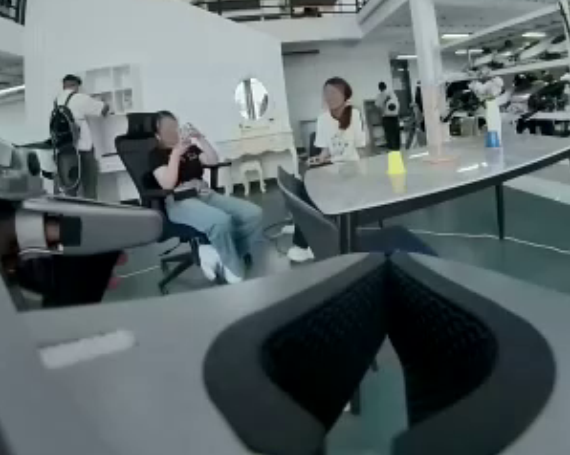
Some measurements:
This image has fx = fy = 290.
1. Looking at this photo, what's the depth of the surface at [205, 123]?
3.94 m
2. distance from camera to the surface at [219, 79]?
3.75 m
3. For the surface at [356, 6] and the surface at [217, 197], whose distance to the camera is larger?
the surface at [356, 6]
4. Is the surface at [528, 257] further back in the scene than the surface at [209, 259]? (yes/no)
no
5. What's the z-distance of the surface at [303, 186] from the camera?
1.20 m
6. Find the distance between the surface at [303, 186] and the surface at [528, 257].
1.36 m
